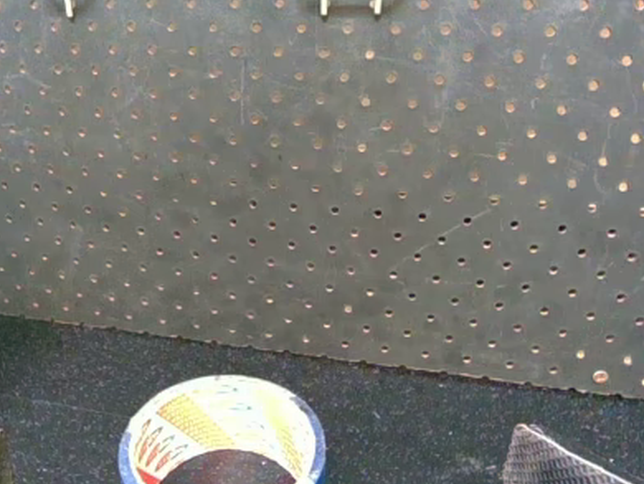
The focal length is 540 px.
Scanning this image right to left, as in Arabic, would you reach the pegboard at column 454, row 187 after or before the centre?
Before.
Scanning this image right to left, as in Arabic, would you reach the tape roll before or after the centre?
After.
Would a small pan to the right move the tape roll closer to the edge of the picture?
Yes.
